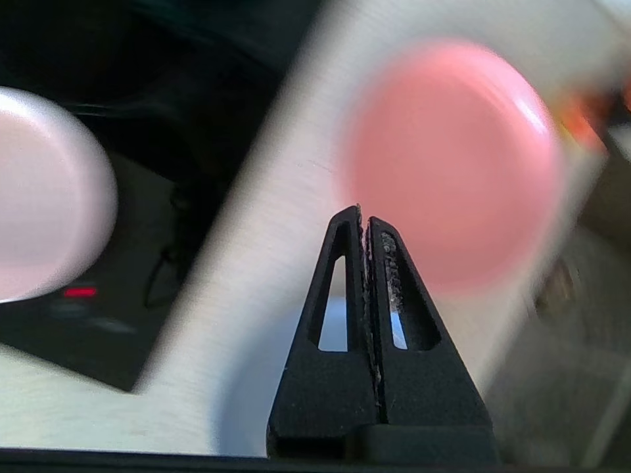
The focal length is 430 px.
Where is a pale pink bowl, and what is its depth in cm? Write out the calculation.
Position in the image: (455, 168)
Edge pixels: (381, 74), (534, 248)
Size in pixels = √((534 - 381)² + (248 - 74)²) = 232 px
True size ≈ 20.7 cm
Distance = focal length · true size / size in pixels = 430 · 20.7 / 232 = 38.4 cm
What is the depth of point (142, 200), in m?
0.324
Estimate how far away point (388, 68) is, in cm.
35.4
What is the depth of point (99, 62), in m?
0.309
